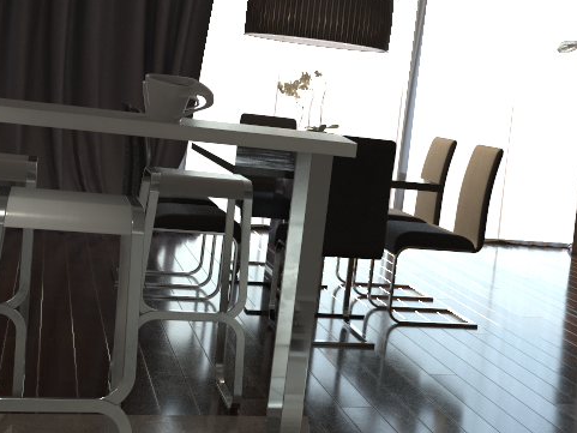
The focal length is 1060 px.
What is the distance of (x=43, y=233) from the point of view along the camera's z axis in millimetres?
7431

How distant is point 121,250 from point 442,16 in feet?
21.1

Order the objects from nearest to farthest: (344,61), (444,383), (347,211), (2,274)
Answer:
(444,383), (347,211), (2,274), (344,61)

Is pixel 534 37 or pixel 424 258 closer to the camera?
pixel 424 258

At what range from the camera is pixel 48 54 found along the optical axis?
25.6 ft

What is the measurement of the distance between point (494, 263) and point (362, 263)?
4.14 ft

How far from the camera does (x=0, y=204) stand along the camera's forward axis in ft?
8.52

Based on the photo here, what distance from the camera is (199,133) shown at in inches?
116

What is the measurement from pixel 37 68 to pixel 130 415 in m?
4.68

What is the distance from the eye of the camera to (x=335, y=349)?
4857 millimetres

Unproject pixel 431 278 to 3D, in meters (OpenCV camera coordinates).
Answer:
(0.96, 0.42, 7.10)

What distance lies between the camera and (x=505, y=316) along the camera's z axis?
603 centimetres

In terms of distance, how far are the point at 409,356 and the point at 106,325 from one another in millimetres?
1360

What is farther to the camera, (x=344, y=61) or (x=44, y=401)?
(x=344, y=61)

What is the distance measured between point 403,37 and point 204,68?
1.72 m

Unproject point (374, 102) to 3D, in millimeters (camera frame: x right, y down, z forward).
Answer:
(722, -957, 8857)

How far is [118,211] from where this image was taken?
2657 mm

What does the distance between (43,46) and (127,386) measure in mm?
5589

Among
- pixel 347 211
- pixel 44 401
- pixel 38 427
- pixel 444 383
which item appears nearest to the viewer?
pixel 44 401

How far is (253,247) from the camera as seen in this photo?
7720 millimetres

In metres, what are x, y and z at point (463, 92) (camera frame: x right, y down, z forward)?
(1.53, -1.08, 9.12)

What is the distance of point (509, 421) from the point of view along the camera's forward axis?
396 centimetres

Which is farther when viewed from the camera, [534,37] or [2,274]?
[534,37]
